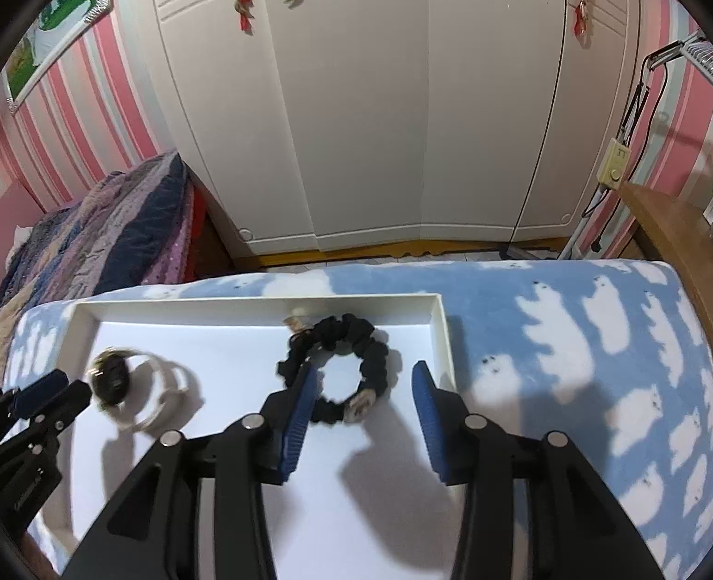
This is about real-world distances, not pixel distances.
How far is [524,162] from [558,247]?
1.874 ft

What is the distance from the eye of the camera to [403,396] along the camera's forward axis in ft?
0.513

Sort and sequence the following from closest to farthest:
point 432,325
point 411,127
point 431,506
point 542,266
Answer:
1. point 431,506
2. point 432,325
3. point 542,266
4. point 411,127

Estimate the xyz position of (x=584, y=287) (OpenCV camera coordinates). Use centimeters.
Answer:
(19.1, -0.3, 18.3)

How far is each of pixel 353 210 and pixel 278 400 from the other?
948 mm

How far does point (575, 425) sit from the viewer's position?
127mm

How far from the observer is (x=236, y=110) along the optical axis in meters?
0.646

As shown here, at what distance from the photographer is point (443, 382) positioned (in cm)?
14.0

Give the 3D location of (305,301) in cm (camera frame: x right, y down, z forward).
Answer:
(-2.9, 0.7, 16.4)

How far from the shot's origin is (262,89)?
0.606 metres

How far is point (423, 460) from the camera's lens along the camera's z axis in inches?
5.28

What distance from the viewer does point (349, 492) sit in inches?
4.99

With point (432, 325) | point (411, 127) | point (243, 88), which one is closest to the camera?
point (432, 325)

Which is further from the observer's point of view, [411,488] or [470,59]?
[470,59]

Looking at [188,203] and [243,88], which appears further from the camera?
[188,203]

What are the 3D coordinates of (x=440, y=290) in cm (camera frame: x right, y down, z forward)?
(6.0, 0.0, 19.6)

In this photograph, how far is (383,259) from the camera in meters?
1.185

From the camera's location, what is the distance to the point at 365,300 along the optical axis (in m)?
0.160

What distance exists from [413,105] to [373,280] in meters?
0.701

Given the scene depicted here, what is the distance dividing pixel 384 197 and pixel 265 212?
42.6cm

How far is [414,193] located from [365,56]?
495 millimetres

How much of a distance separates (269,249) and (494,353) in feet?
3.488
